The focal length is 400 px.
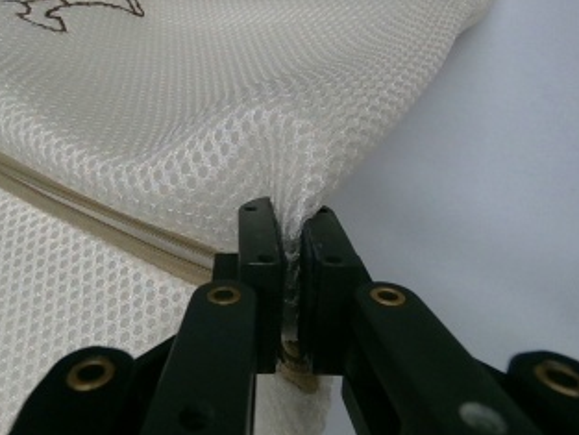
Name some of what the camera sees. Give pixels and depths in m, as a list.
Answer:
- bag (134, 108): 0.170 m
- zipper (23, 186): 0.157 m

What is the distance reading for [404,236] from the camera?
0.19 meters

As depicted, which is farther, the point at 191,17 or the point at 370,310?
the point at 191,17

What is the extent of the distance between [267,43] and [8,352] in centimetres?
17.6

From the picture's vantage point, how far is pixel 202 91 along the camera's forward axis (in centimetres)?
18.2

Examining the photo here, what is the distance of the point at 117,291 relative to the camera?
0.423 feet

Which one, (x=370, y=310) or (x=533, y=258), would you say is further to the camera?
(x=533, y=258)

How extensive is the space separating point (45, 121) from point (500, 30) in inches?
9.41

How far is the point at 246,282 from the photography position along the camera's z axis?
0.08 metres

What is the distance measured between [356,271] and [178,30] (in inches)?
7.55

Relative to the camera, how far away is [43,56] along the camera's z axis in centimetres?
17.9

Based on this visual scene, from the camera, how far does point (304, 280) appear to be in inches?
3.47

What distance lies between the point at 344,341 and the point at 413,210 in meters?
0.12

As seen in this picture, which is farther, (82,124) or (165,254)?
(82,124)

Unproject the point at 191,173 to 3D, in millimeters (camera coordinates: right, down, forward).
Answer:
(-30, -13, 119)

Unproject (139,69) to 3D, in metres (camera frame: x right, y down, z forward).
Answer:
(-0.073, -0.073, 0.190)

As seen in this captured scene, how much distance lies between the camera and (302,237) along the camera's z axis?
0.09 metres

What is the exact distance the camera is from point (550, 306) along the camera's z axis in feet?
0.56
